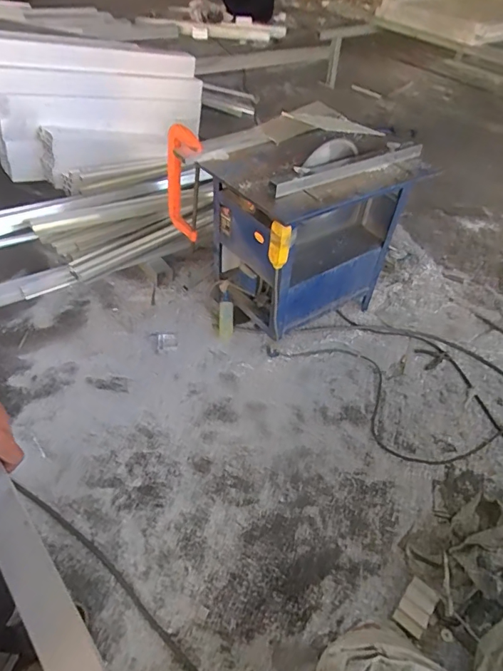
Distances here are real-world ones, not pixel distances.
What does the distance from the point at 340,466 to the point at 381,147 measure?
3.334ft

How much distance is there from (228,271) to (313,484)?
0.85 metres

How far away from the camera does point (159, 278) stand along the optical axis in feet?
5.99

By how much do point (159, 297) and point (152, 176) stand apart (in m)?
0.54

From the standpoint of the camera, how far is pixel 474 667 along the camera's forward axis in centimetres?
103.4

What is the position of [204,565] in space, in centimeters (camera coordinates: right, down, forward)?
(-12.3, 59.7, 116.5)

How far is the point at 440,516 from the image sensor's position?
1.27 metres

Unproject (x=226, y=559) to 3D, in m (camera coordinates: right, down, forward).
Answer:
(-0.066, 0.588, 1.176)

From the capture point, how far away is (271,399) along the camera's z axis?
1.50m

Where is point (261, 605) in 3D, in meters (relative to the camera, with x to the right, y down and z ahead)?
(0.024, 0.668, 1.108)

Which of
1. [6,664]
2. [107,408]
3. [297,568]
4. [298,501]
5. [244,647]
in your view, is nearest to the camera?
[6,664]

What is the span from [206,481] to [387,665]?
0.64m

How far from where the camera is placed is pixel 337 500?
130.3 centimetres

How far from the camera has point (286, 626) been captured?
3.547 ft

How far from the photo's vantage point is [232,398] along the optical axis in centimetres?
150.4

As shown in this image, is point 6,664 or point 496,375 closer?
point 6,664

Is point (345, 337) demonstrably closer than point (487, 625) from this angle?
No

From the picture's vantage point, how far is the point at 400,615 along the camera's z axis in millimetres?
1087

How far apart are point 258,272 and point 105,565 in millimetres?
941

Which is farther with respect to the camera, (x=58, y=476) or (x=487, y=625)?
(x=58, y=476)

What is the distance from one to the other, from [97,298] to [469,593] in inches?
60.78

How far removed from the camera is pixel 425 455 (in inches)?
55.49

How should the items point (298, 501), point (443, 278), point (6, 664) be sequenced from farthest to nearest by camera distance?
1. point (443, 278)
2. point (298, 501)
3. point (6, 664)
